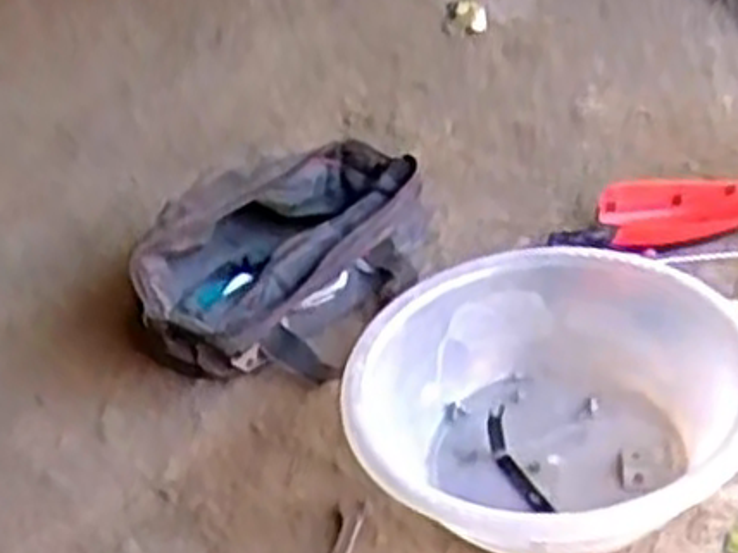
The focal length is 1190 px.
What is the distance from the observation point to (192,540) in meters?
1.03

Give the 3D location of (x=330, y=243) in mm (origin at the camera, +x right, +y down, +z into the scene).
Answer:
(-39, -32, 1214)

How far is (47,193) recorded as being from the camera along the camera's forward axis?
1.51 m

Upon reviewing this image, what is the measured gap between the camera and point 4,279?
4.514 feet

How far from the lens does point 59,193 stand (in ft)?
4.97

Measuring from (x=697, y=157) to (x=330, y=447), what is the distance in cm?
59.1

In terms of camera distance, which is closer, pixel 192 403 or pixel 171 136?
pixel 192 403

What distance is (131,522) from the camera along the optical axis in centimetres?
106.4

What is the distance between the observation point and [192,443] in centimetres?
111.5

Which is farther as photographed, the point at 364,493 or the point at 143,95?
the point at 143,95

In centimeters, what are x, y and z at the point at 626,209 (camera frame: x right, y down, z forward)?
(26.9, -6.9, 126.1)

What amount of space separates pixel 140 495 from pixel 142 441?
5.6cm

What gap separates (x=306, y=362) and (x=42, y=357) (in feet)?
0.97

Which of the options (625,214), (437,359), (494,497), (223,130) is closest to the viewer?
(494,497)

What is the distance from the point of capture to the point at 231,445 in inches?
43.87

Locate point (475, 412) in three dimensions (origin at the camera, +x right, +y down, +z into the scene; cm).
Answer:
(9.9, 12.7, 111.0)

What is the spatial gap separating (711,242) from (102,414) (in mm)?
634

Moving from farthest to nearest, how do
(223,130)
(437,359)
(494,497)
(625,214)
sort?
(223,130), (625,214), (437,359), (494,497)

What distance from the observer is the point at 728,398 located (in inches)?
42.41

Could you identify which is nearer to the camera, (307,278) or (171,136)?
(307,278)

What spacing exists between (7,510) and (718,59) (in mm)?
981

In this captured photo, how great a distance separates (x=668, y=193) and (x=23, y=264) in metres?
0.73

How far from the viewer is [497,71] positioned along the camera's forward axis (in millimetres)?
1625
